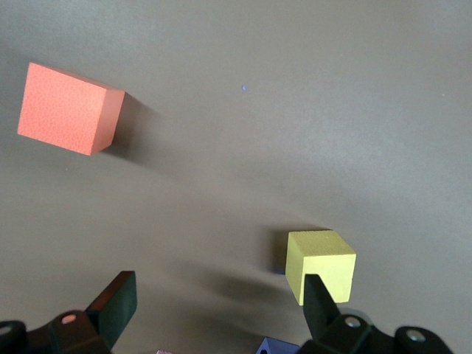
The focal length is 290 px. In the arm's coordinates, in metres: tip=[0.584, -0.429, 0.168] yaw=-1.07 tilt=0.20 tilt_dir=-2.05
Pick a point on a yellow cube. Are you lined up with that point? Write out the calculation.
Yellow cube: at (321, 254)
Where the gripper would land: (212, 196)
Offset right in the picture ≈ 0.113 m
Offset up in the picture ≈ -0.053 m
Picture right, in the arm's axes = (cos(yaw), sin(yaw)) = (cos(-1.07), sin(-1.07)) = (0.480, -0.877)
Picture up, in the arm's axes = (-sin(yaw), cos(yaw)) = (0.877, 0.480)
Move = offset right × picture right + offset up × picture up = 0.113 × (0.480, -0.877) + (-0.053) × (0.877, 0.480) = (0.008, -0.125) m
Target = tip + move = (0.584, -0.429) + (0.008, -0.125) = (0.592, -0.554) m
Length of the move = √(0.008² + (-0.125)²) = 0.125 m
Lined up (within 0.02 m)? 0.125 ≥ 0.02, so no
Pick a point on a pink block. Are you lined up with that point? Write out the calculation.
Pink block: at (69, 110)
Where the gripper would land: (212, 196)
Offset right in the picture ≈ -0.116 m
Offset up in the picture ≈ 0.101 m
Picture right, in the arm's axes = (cos(yaw), sin(yaw)) = (cos(-1.07), sin(-1.07)) = (0.480, -0.877)
Picture up, in the arm's axes = (-sin(yaw), cos(yaw)) = (0.877, 0.480)
Move = offset right × picture right + offset up × picture up = -0.116 × (0.480, -0.877) + 0.101 × (0.877, 0.480) = (0.033, 0.150) m
Target = tip + move = (0.584, -0.429) + (0.033, 0.150) = (0.617, -0.279) m
Length of the move = √(0.033² + 0.150²) = 0.154 m
Lined up (within 0.02 m)? 0.154 ≥ 0.02, so no
